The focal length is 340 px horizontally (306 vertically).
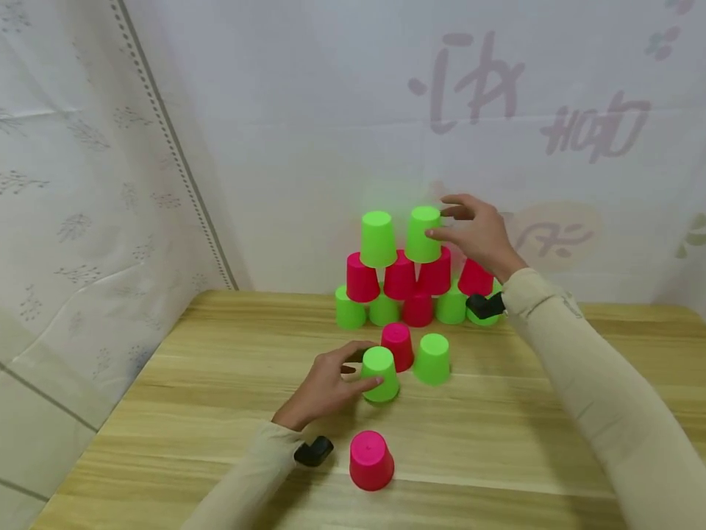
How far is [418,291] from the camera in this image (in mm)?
611

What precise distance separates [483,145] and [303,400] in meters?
0.449

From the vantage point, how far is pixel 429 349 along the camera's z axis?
0.509 meters

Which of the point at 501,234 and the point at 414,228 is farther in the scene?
the point at 414,228

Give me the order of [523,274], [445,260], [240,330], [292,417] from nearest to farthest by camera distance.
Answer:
[523,274] < [292,417] < [445,260] < [240,330]

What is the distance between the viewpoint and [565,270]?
609mm

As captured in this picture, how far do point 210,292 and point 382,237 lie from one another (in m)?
0.455

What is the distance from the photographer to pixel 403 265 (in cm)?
56.6

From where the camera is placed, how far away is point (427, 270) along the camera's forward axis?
23.24 inches

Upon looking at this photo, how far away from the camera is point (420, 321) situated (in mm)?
655

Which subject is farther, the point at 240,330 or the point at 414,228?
the point at 240,330

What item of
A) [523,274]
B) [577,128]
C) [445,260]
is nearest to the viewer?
[523,274]

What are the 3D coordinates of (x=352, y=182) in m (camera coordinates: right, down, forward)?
(-0.001, -0.137, 0.510)

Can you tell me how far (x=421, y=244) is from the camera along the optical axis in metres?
0.539

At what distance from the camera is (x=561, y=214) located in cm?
56.1

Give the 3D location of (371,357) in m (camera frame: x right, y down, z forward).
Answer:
(0.027, 0.145, 0.486)

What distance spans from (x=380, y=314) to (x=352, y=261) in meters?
0.145

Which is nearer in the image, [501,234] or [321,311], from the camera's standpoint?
[501,234]

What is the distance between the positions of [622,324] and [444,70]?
1.892 feet

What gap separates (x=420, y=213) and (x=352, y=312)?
245mm

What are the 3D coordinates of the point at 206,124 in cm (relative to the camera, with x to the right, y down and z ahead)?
(-20.6, -22.0, 49.7)

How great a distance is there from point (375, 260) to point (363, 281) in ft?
0.179

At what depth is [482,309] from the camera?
419mm
